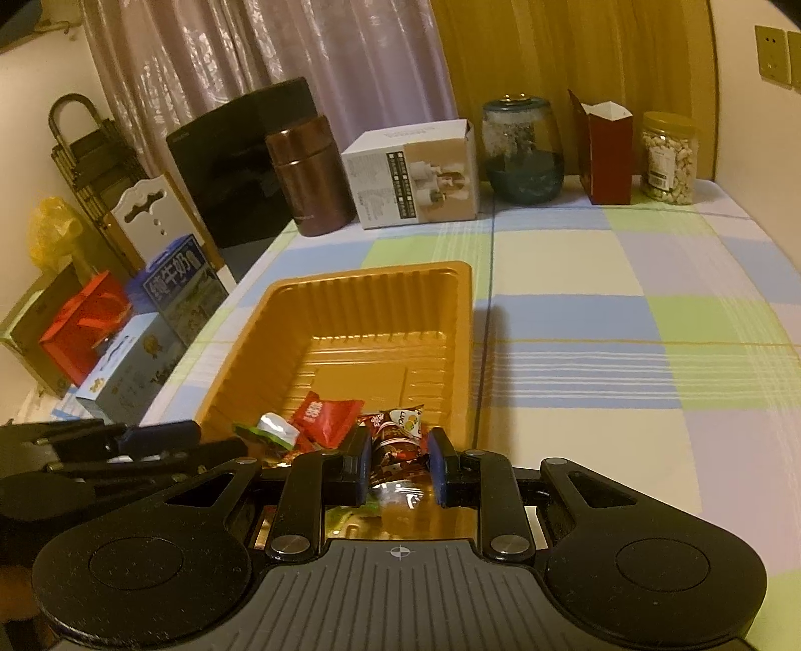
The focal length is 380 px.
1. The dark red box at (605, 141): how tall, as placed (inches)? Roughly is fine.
6
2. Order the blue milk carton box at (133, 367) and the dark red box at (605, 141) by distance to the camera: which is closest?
dark red box
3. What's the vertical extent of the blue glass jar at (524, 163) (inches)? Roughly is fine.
6
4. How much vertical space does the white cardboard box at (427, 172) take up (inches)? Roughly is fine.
5
